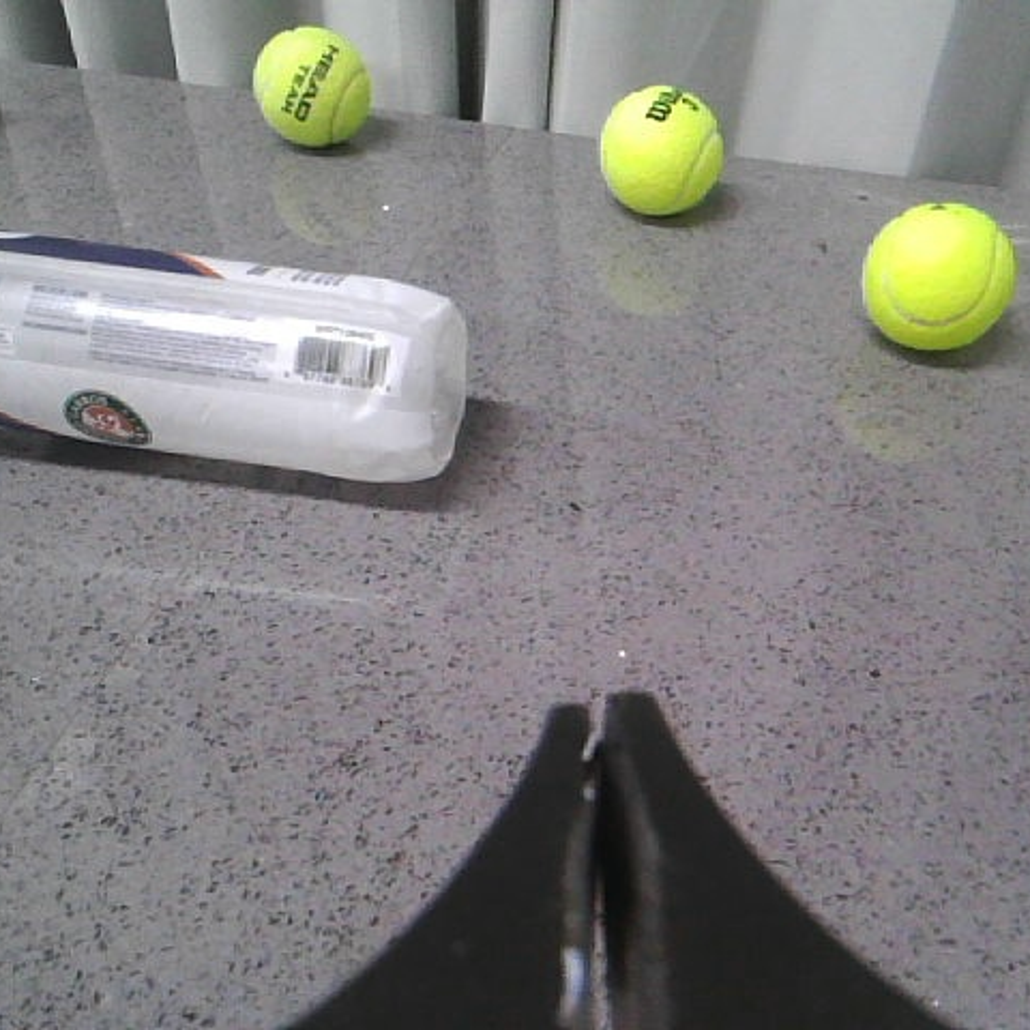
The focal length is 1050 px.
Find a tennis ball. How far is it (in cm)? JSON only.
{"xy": [938, 277], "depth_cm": 46.7}
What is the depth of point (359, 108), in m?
0.635
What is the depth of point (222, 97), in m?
0.699
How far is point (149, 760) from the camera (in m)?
0.305
